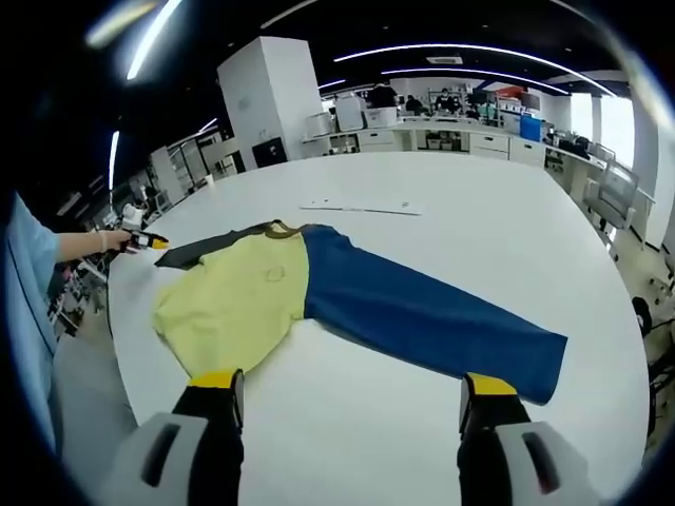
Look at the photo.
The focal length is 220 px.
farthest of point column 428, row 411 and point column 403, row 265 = point column 403, row 265
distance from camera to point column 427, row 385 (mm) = 165
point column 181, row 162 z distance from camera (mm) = 4106
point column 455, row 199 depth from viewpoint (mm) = 417
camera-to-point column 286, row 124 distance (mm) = 2297
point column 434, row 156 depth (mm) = 719
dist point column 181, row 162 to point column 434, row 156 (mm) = 6246
